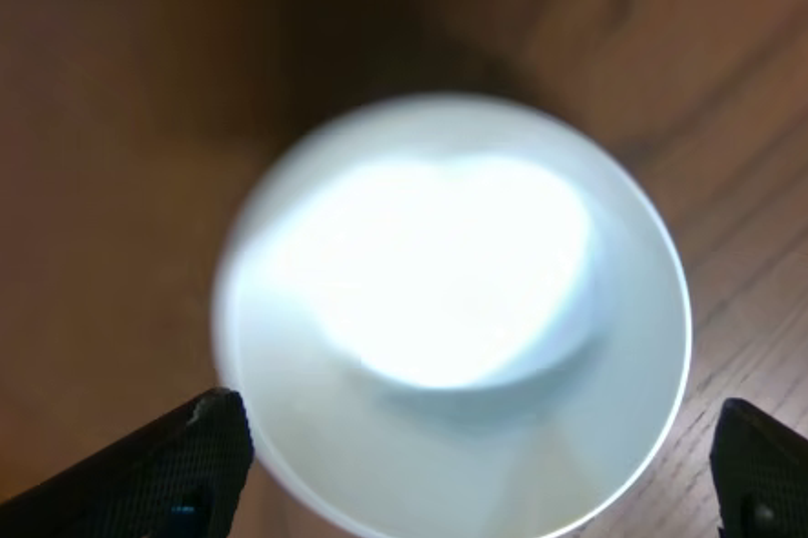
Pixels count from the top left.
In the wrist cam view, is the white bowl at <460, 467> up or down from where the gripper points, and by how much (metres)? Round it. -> down by 0.07 m
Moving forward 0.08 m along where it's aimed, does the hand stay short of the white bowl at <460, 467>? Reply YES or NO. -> NO
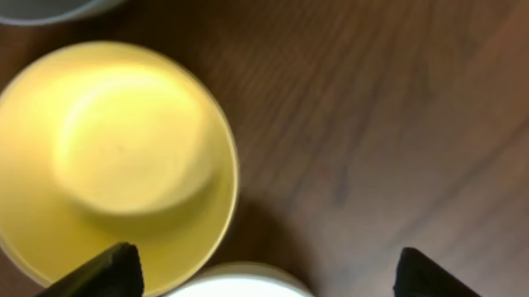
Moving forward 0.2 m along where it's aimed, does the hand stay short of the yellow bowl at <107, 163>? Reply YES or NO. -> NO
